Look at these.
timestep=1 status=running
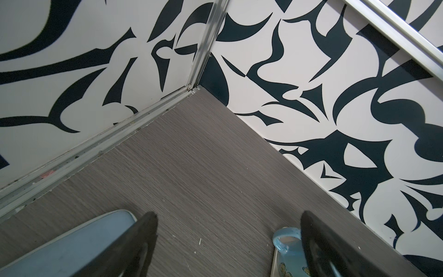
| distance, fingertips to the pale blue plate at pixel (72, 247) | 0.233 m |
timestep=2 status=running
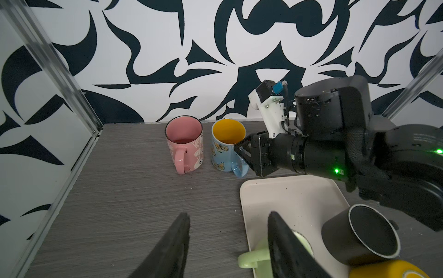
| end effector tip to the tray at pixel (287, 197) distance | 0.356 m |
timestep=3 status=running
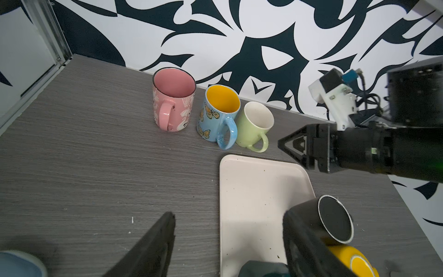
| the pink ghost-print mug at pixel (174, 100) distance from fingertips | 0.257 m |
